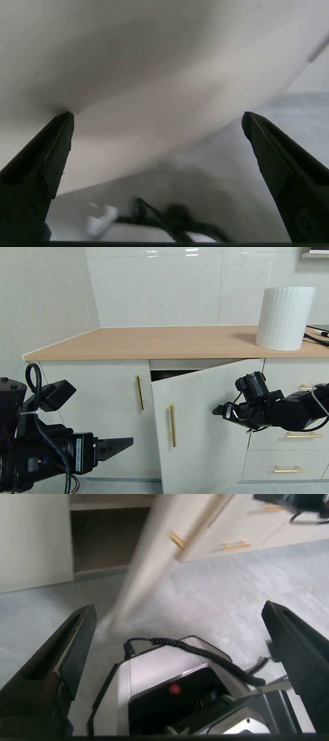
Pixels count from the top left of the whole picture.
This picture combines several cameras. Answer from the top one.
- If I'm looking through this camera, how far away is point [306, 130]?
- 25.0 inches
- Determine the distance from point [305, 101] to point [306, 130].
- 3.1 inches
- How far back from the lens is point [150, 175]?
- 29.4 inches
